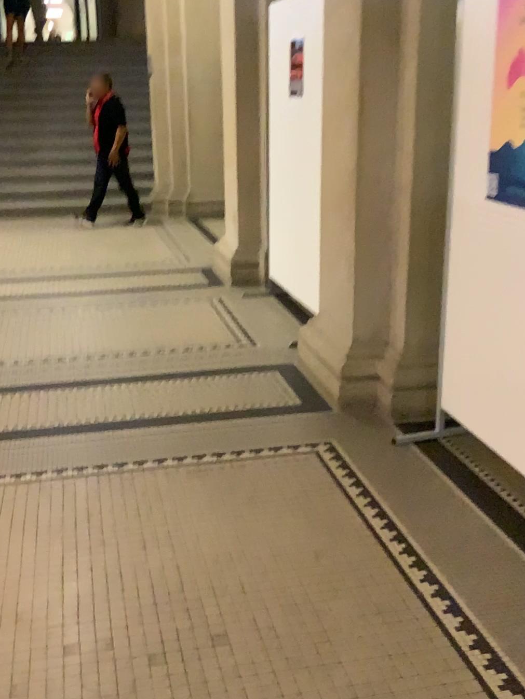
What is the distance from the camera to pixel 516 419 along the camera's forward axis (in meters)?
2.90

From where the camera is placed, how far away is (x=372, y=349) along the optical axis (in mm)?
3807

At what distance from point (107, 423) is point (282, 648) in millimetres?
1700

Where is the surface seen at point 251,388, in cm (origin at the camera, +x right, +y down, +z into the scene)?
(-5, 19, 409)

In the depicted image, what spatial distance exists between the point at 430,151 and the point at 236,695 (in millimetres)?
2319

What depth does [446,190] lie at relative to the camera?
338 cm

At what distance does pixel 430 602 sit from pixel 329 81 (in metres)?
2.29

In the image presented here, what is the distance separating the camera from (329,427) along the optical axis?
3658mm

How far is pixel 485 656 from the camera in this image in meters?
2.19

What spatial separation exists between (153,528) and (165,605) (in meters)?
0.46

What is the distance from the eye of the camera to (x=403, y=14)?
3.36 m

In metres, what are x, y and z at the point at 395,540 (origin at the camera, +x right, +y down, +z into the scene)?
(0.43, 0.62, 2.75)

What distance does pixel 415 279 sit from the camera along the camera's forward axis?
363 centimetres

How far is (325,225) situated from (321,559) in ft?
5.65

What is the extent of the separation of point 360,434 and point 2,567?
63.5 inches

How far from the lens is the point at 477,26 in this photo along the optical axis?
2.87 meters

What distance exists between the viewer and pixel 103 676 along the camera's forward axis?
2.12 m

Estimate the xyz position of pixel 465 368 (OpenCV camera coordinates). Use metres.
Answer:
(0.79, 0.08, 3.28)
